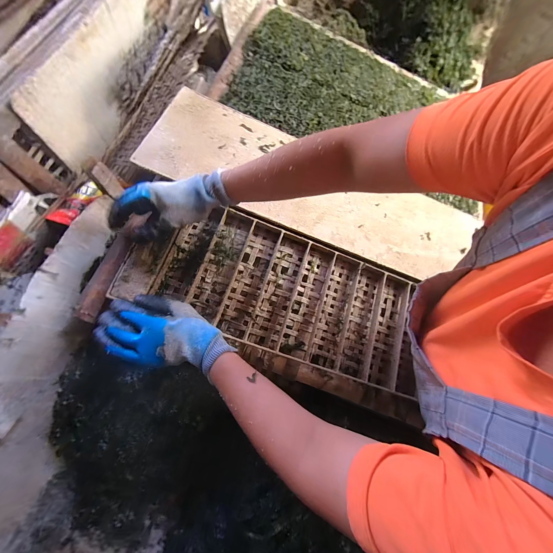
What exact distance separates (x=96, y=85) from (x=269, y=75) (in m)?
0.389

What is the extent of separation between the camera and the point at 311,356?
1.505 ft

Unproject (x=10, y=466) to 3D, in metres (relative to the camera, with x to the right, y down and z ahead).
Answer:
(-0.456, 0.325, 0.401)

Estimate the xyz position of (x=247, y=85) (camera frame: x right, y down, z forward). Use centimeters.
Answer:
(-6.9, -46.6, 56.6)

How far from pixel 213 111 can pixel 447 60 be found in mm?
907

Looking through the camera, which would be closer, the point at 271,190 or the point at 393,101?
the point at 271,190

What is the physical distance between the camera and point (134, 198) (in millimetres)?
332

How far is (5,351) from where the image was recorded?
1.135 feet

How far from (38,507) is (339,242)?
781mm

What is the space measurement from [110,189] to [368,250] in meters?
0.507

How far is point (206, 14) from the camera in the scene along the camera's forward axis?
0.716 meters

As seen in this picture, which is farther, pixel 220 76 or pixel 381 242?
pixel 220 76

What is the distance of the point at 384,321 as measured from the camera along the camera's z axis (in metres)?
0.496

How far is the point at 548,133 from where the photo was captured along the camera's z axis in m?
0.154

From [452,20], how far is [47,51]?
123.1cm

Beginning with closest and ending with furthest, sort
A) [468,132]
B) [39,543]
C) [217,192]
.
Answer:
[468,132]
[217,192]
[39,543]

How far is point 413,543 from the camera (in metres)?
0.159

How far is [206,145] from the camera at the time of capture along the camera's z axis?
487 millimetres

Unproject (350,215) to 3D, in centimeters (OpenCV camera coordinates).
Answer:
(16.4, -13.6, 51.7)

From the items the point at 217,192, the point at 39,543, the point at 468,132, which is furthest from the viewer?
the point at 39,543

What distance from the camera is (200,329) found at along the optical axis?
0.363 m

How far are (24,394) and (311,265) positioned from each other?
55.2 cm

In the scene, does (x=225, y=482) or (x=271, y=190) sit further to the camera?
(x=225, y=482)
